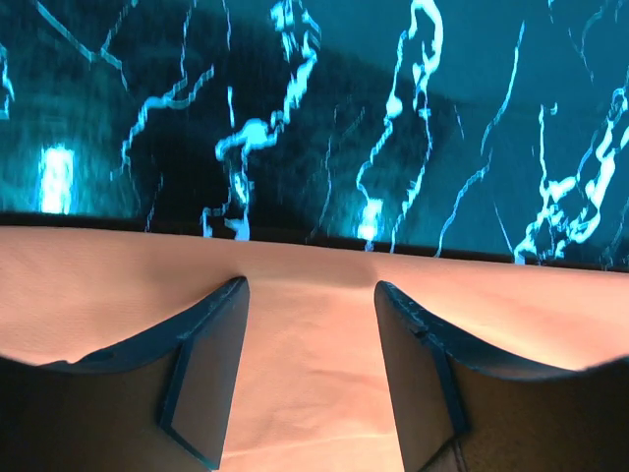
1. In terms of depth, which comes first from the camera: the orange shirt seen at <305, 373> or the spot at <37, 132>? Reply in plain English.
The spot at <37, 132>, it seems.
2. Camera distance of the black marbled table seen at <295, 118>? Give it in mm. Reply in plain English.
Estimated at 139mm.
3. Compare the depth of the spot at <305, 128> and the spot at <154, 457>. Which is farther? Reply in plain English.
the spot at <305, 128>
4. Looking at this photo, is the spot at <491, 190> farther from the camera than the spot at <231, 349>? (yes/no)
yes
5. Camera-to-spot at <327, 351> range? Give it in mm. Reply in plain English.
Around 177mm.
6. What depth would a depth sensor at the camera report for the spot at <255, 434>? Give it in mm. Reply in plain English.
The depth is 178mm.
